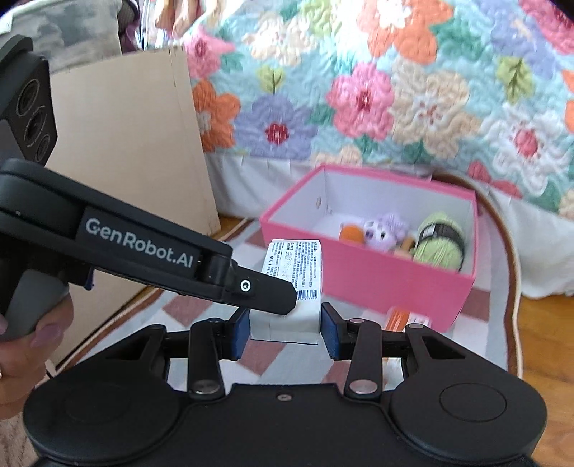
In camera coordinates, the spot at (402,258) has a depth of 10.6 inches.
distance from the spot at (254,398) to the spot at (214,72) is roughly 22.1 inches
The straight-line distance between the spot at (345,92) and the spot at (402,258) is 14.1 inches.
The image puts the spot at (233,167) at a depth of 21.6 inches.
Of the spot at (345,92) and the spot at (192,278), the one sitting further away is the spot at (345,92).
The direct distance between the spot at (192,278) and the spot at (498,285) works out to 18.0 inches.
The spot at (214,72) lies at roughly 17.3 inches from the camera.
